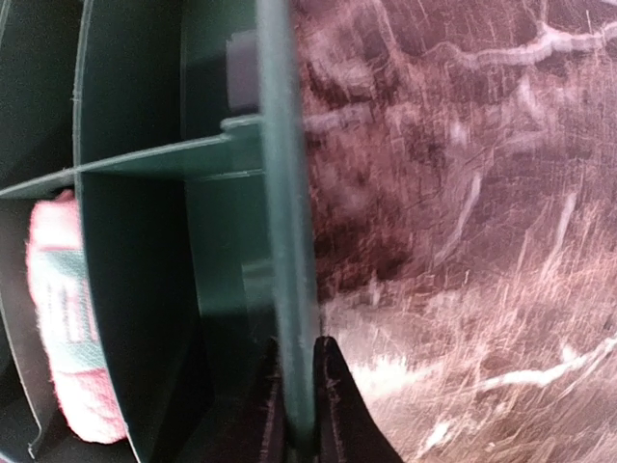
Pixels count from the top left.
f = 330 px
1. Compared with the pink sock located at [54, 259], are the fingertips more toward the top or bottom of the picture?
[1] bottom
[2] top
1
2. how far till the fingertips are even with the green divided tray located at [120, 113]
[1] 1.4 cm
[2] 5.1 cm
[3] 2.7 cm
2
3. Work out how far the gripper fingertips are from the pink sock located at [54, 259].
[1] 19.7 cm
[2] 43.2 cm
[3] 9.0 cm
3
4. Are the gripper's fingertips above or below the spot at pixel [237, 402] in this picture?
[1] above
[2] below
1
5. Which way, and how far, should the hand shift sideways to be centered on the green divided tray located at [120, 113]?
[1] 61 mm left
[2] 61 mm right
1
